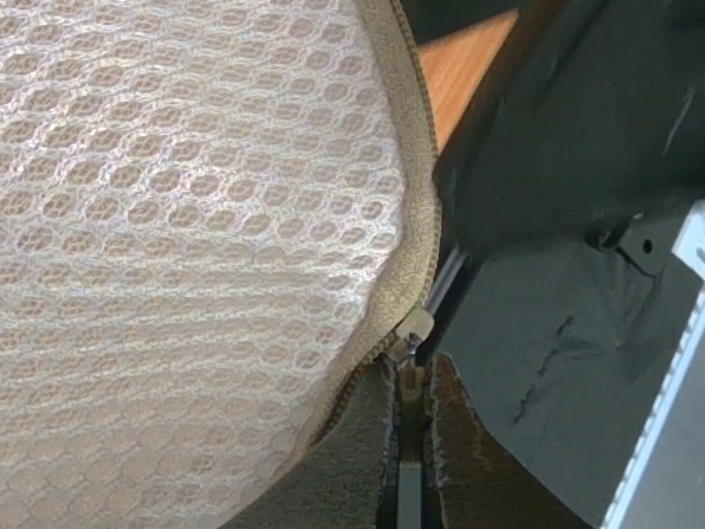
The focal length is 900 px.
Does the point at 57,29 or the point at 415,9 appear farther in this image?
the point at 415,9

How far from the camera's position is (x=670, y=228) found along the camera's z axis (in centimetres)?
39.2

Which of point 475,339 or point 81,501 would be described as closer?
point 81,501

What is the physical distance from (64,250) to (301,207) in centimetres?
3.9

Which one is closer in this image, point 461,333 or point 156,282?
point 156,282

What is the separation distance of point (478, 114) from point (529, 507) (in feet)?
0.145

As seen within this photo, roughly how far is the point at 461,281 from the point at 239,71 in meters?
0.199

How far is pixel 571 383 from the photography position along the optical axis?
1.197 ft

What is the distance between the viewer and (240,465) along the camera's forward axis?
0.153 metres

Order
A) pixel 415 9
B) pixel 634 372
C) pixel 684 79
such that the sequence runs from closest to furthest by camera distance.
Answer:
pixel 684 79, pixel 415 9, pixel 634 372

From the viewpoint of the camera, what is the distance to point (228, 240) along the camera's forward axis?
0.502 ft

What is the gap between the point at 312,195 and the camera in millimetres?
156

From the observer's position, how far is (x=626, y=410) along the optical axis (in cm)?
38.3

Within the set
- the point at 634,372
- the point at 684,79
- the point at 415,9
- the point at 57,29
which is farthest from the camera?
the point at 634,372

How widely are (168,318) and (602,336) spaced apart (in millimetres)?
263

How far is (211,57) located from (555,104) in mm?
74

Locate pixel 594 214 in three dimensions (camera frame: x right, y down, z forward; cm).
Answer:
(2.9, -0.6, 10.5)

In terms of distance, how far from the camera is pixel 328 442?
0.105 m

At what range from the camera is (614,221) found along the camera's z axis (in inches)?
4.21

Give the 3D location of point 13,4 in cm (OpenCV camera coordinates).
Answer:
(-5.3, -4.0, 14.4)

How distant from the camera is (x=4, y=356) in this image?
0.144m

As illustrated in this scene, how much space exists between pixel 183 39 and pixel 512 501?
9.8 cm

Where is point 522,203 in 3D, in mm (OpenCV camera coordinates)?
(20, -7, 105)
